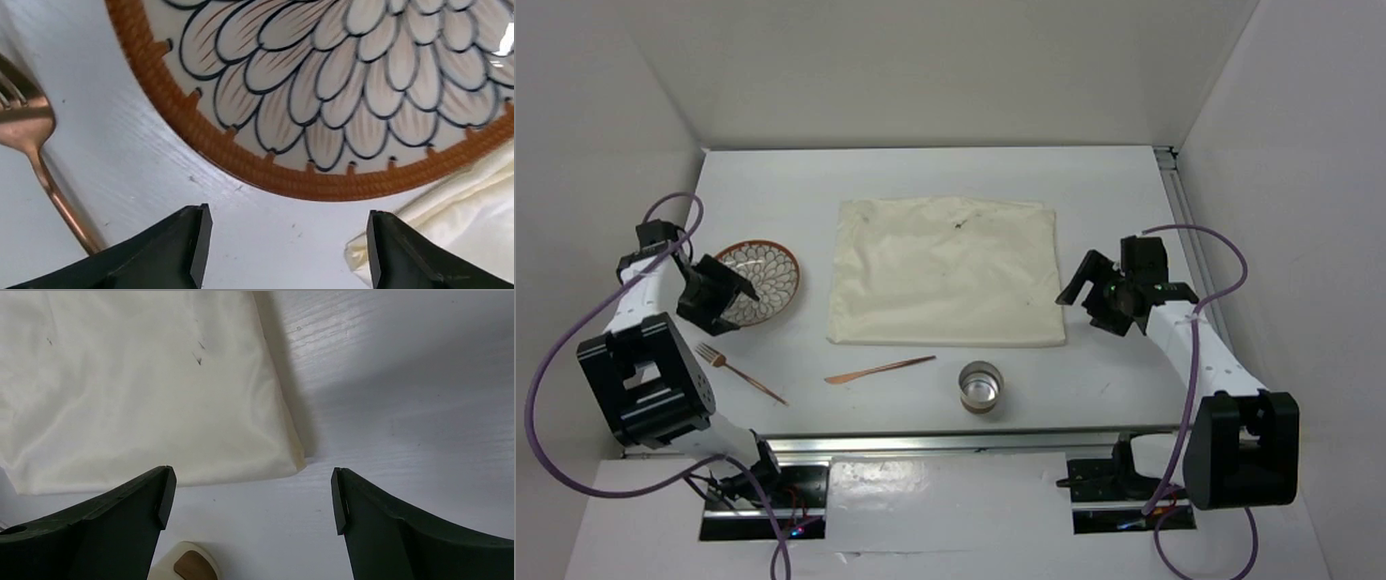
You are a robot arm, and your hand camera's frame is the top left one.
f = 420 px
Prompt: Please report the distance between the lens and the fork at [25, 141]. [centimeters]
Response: about 16.4 cm

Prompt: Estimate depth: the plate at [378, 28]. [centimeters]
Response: about 17.2 cm

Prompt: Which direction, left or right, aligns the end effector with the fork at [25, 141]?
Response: left

